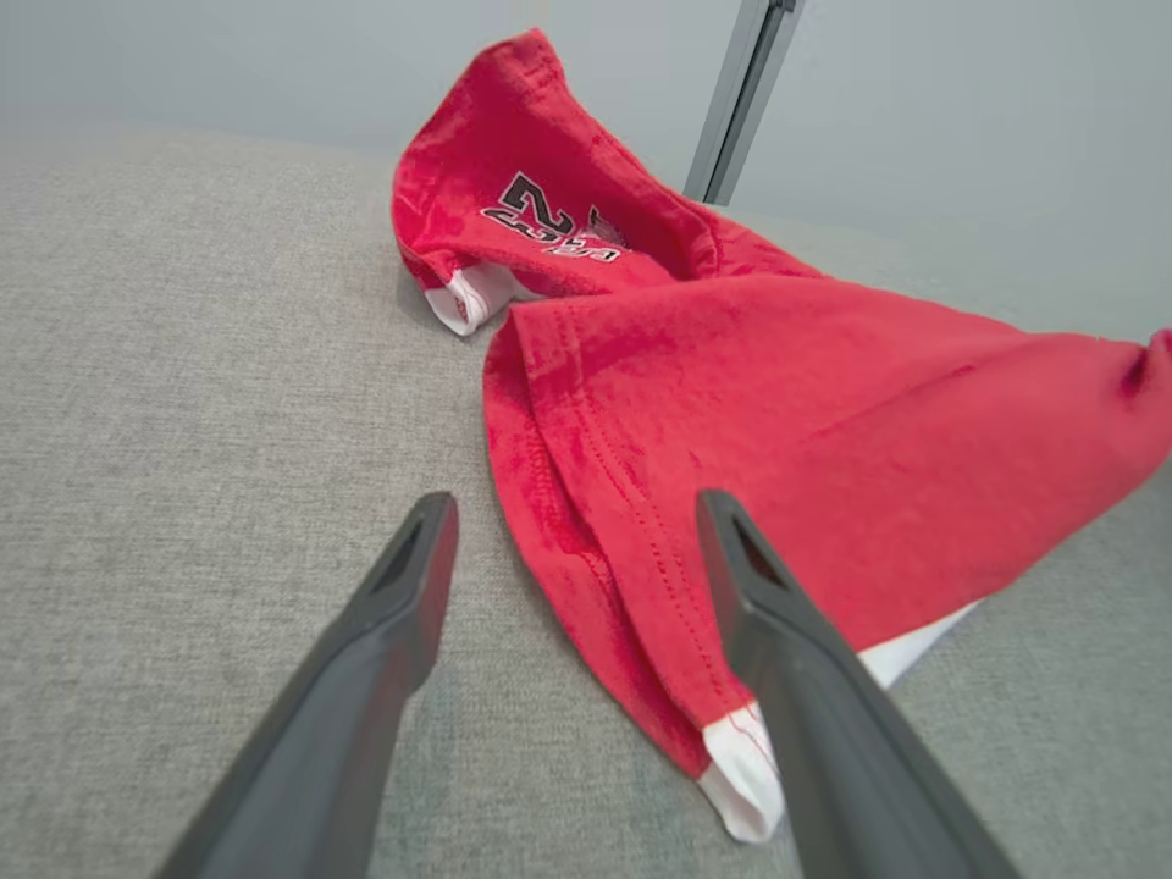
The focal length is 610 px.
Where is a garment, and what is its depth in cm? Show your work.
Pixel: (918, 435)
Edges: (479, 56), (987, 594)
Size in the image = sqrt((987 - 479)^2 + (594 - 56)^2) = 740 px
Physical size: about 23.4 cm
Depth = focal length * physical size / size in the image = 610 * 23.4 / 740 = 19.3 cm
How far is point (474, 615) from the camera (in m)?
0.147
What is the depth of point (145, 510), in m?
0.147
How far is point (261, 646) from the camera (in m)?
0.132
